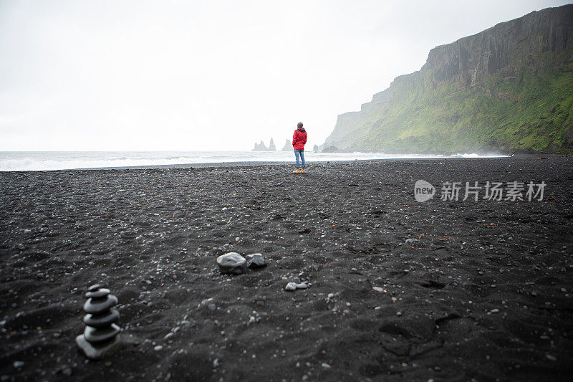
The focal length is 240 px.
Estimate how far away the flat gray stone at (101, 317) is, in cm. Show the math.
Opposite edges: (84, 322), (119, 315)
True span ~ 38.4 cm
Span in pixels = sqrt((119 - 84)**2 + (322 - 315)**2) = 36 px
Depth = focal length * true span / span in pixels = 240 * 38.4 / 36 = 256.0 cm
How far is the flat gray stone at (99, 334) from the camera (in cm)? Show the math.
Opposite edges: (83, 335), (120, 331)
True span ~ 39.2 cm
Span in pixels = sqrt((120 - 83)**2 + (335 - 331)**2) = 37 px
Depth = focal length * true span / span in pixels = 240 * 39.2 / 37 = 254.3 cm
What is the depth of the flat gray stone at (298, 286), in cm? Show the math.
Opposite edges: (284, 286), (309, 285)
True span ~ 38.6 cm
Span in pixels = sqrt((309 - 284)**2 + (286 - 285)**2) = 25 px
Depth = focal length * true span / span in pixels = 240 * 38.6 / 25 = 370.6 cm
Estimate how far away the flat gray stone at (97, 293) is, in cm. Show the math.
Opposite edges: (85, 294), (110, 291)
True span ~ 26.4 cm
Span in pixels = sqrt((110 - 85)**2 + (294 - 291)**2) = 25 px
Depth = focal length * true span / span in pixels = 240 * 26.4 / 25 = 253.4 cm
